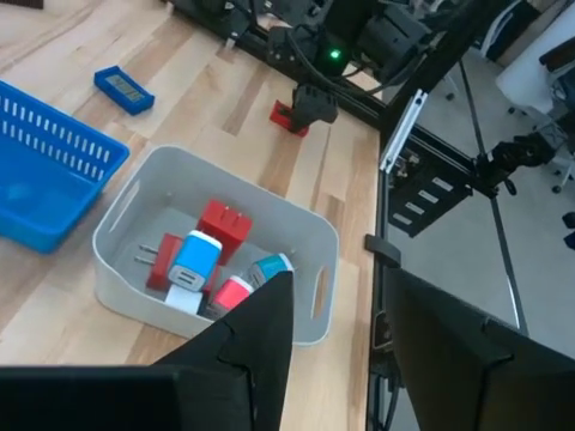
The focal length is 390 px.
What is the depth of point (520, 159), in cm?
72.5
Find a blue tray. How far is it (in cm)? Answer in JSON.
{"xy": [20, 165], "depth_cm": 35.6}
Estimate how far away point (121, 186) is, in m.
0.400
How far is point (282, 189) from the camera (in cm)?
51.7
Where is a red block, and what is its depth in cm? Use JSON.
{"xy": [223, 222], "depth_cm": 36.4}
